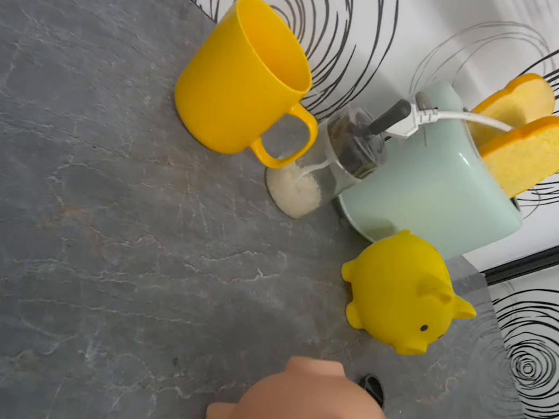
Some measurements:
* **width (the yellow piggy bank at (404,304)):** 11 centimeters
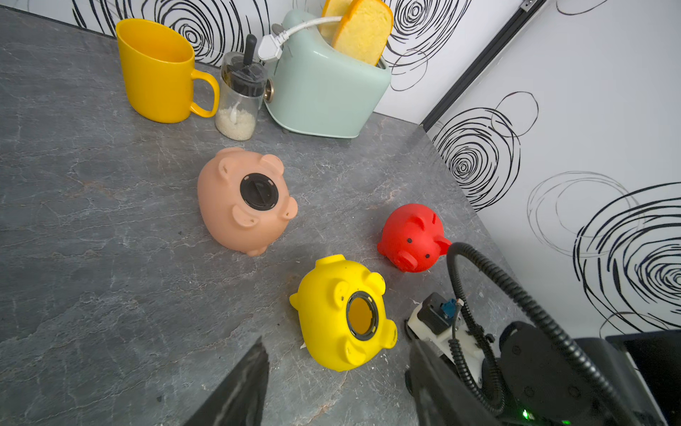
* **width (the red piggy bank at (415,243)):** 10 centimeters
